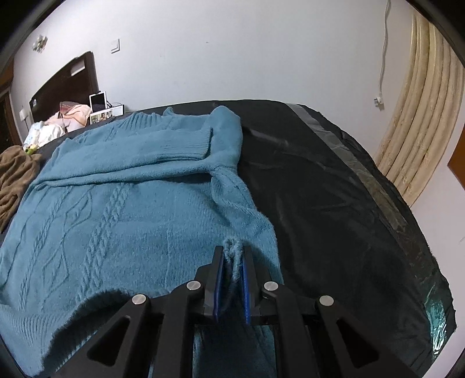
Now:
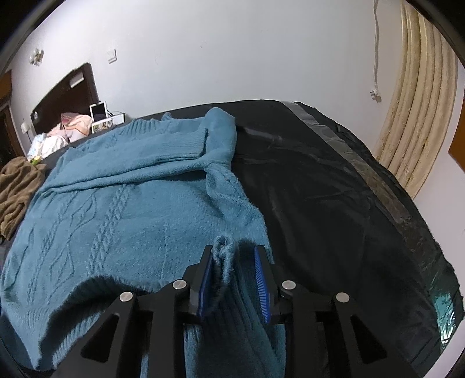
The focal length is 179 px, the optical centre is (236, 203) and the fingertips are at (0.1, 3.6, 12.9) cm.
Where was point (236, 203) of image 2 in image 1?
[245, 212]
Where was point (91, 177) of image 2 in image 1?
[88, 172]
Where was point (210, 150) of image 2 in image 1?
[216, 151]
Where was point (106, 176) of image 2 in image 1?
[103, 173]
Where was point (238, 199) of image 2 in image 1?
[247, 208]
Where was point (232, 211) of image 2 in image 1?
[241, 220]
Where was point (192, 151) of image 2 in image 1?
[197, 151]
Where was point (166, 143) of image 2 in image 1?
[168, 140]
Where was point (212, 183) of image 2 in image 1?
[218, 188]
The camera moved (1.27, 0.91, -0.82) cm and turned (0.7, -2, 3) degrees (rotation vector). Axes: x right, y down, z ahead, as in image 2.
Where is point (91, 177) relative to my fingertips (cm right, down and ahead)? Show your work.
In image 1: (88, 172)
Lens distortion: too large to triangulate
Estimated depth ≈ 21.1 cm
Right of the camera ≈ -22.9 cm
Down from the camera ≈ -4.2 cm
From the fingertips = (right, down, depth) - fingertips = (-22.9, -4.2, 21.1) - (0.1, 3.6, 12.9) = (-23.0, -7.8, 8.2) cm
If I closed now, would that point be between the fingertips? no
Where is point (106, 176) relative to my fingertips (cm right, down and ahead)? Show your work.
In image 1: (103, 173)
Lens distortion: too large to triangulate
Estimated depth ≈ 21.3 cm
Right of the camera ≈ -19.5 cm
Down from the camera ≈ -4.0 cm
From the fingertips = (right, down, depth) - fingertips = (-19.5, -4.0, 21.3) - (0.1, 3.6, 12.9) = (-19.6, -7.6, 8.4) cm
If I closed now, would that point be between the fingertips? no
